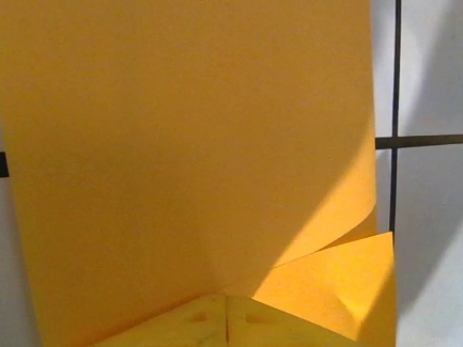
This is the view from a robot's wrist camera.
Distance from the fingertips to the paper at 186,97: 49 millimetres.
